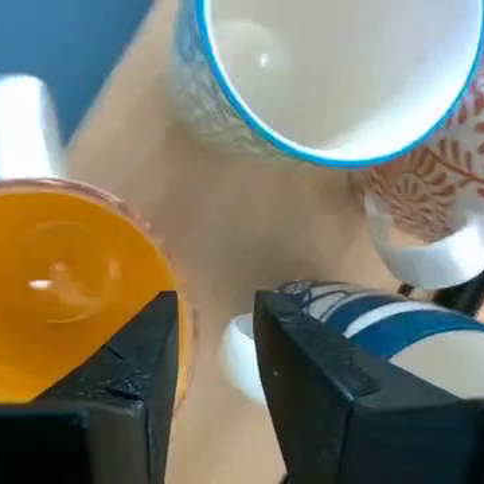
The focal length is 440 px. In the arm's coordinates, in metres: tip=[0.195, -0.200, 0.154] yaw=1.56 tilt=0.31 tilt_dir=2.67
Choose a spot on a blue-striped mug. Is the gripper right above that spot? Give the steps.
Blue-striped mug: pixel (429, 342)
Where the gripper would land: (172, 258)
Offset right in the image ≈ 0.063 m
Offset up in the image ≈ -0.011 m
Image right, in the arm's axes = (cos(yaw), sin(yaw)) = (cos(1.56), sin(1.56)) = (0.011, 1.000)
Image up, in the arm's axes = (-sin(yaw), cos(yaw)) = (-1.000, 0.011)
Move = offset right × image right + offset up × image up = 0.063 × (0.011, 1.000) + (-0.011) × (-1.000, 0.011) = (0.012, 0.063) m
New position = tip + move = (0.195, -0.200) + (0.012, 0.063) = (0.207, -0.137) m
Length of the move = √(0.012² + 0.063²) = 0.064 m
Lined up (within 0.02 m)? 0.064 ≥ 0.02, so no
